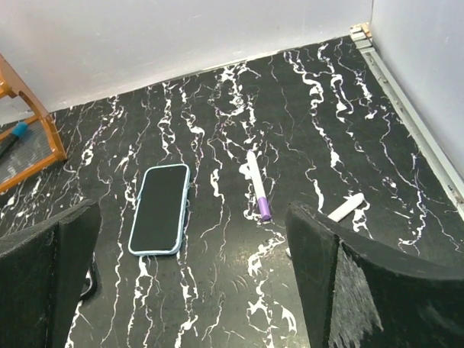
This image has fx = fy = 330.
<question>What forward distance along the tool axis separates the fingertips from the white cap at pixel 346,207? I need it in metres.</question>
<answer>About 0.145m.</answer>
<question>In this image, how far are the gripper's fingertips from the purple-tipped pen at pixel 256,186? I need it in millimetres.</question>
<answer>About 335mm.</answer>
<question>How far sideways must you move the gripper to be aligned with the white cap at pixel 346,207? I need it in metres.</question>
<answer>0.185m to the right.</answer>
